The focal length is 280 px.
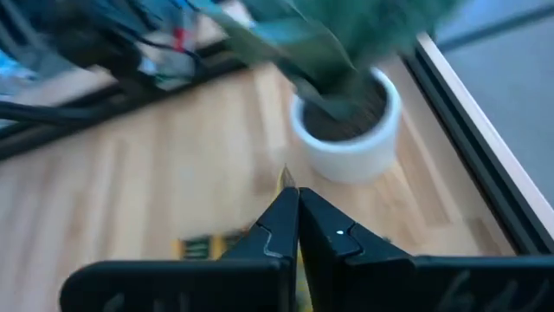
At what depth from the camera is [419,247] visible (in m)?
0.244

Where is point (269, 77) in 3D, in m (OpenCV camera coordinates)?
(-0.007, -0.108, 0.397)

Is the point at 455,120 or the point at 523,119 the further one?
the point at 523,119

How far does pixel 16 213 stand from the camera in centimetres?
42.7

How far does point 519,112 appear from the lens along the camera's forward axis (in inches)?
41.20

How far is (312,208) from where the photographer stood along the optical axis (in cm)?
8.6

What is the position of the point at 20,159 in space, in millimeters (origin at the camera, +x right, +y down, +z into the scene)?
(-449, 10, 492)

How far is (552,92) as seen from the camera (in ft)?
3.433

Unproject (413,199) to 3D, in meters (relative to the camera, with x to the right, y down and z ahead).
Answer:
(0.130, 0.042, 0.263)

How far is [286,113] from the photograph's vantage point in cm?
35.7

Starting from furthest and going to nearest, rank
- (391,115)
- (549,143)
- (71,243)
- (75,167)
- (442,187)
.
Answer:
(549,143), (75,167), (71,243), (442,187), (391,115)

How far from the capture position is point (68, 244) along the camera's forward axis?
0.367m

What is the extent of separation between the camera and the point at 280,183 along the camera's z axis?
314mm

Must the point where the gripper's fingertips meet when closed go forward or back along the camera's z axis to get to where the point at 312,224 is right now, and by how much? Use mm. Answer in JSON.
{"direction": "back", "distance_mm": 26}

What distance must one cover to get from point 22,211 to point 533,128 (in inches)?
56.98

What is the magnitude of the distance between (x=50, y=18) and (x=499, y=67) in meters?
1.464

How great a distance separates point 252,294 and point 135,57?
0.431m

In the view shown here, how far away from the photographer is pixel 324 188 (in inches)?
11.65

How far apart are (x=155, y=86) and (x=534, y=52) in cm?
146.5

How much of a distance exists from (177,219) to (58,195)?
0.226m

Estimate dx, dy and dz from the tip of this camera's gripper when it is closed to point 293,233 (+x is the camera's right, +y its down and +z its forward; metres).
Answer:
(-0.006, 0.001, -0.039)

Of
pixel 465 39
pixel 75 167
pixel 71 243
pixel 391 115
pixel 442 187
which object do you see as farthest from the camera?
pixel 465 39

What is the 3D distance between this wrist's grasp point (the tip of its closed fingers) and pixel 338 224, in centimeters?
3.5

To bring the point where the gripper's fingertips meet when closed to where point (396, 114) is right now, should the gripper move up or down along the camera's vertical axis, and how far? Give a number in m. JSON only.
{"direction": "up", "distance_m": 0.051}

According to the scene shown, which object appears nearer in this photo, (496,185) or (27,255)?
(496,185)

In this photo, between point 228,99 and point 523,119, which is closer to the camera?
point 228,99

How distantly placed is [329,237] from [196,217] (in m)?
0.283
